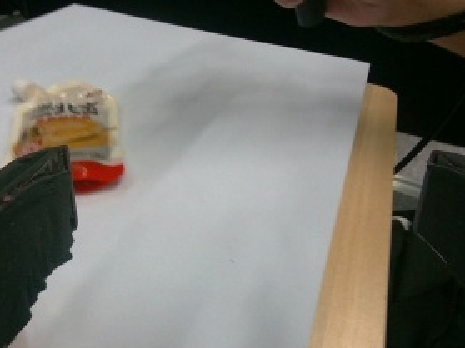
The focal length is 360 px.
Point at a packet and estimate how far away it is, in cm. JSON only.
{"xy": [65, 115], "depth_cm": 32.3}
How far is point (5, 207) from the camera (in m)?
0.063
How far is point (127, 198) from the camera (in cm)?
26.8
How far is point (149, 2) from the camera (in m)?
1.264
